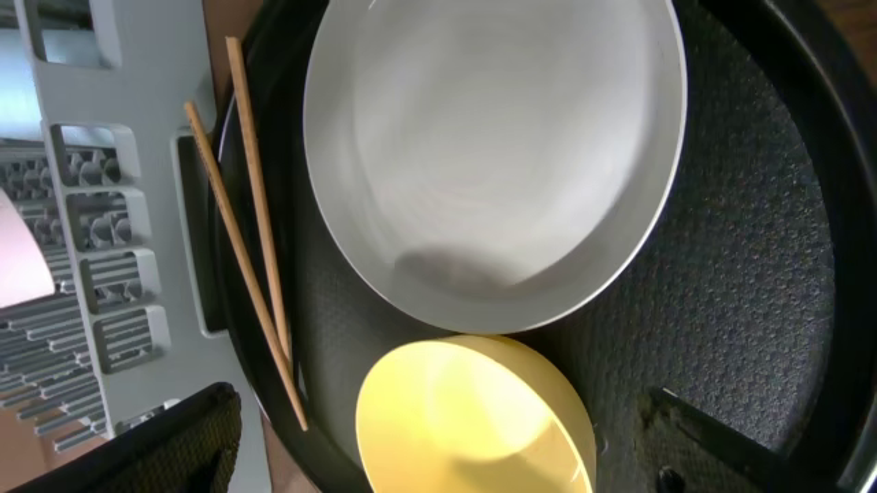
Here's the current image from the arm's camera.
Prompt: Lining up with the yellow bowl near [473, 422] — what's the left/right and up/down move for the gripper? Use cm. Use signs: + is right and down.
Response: (2, 11)

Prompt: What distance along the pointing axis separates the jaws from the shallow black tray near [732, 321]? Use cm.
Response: 7

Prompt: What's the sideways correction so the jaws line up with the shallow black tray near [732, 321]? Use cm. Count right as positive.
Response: 11

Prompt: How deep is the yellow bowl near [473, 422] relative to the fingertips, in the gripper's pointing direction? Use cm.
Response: 11

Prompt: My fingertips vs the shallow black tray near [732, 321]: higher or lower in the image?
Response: lower

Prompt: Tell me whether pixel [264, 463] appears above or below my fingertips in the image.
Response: below

